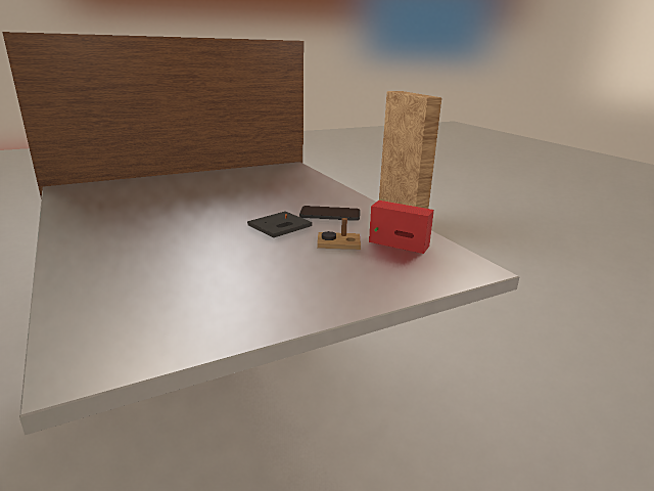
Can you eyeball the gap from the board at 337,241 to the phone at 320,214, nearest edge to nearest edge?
0.11 m
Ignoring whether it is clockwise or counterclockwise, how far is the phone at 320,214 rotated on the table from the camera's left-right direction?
5 degrees
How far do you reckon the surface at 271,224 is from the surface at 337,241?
0.18 m
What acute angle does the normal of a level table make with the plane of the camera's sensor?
24 degrees
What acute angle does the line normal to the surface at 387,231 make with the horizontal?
0 degrees
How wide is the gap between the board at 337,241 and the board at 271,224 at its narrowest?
0.06 m
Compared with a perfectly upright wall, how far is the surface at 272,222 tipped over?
89 degrees
